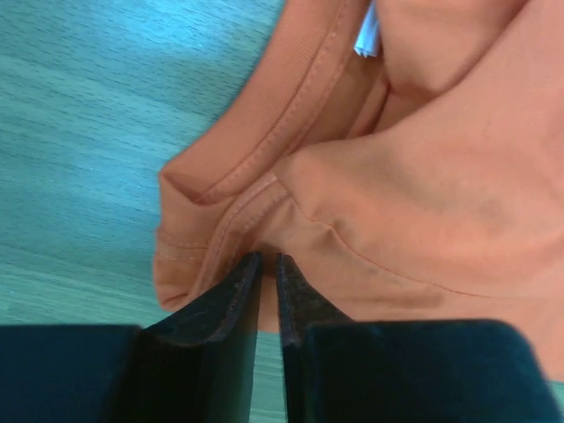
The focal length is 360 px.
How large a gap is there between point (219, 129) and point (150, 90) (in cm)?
2.8

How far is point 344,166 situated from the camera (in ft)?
0.47

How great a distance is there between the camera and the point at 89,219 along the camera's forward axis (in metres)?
0.14

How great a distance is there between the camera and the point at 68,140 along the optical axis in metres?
0.13

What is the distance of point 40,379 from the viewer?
0.101ft

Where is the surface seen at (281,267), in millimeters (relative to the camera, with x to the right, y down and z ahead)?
(0, 19, 125)

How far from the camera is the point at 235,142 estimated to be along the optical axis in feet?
0.45

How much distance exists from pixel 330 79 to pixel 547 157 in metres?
0.10

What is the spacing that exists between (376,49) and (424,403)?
124mm

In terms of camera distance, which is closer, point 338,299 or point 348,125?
point 348,125

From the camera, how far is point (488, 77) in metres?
0.13

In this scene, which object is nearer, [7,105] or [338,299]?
[7,105]

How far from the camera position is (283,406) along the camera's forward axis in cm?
18.8

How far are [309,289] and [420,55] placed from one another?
3.54 inches

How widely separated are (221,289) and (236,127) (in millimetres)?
63

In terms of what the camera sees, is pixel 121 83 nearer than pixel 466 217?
Yes

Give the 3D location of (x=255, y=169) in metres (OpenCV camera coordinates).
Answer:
(-0.010, -0.016, 0.141)

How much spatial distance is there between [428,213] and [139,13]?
5.15 inches

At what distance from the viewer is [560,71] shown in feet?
0.45

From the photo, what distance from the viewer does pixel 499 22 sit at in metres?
0.13

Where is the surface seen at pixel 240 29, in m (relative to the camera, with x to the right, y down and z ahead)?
(-0.015, -0.063, 0.127)
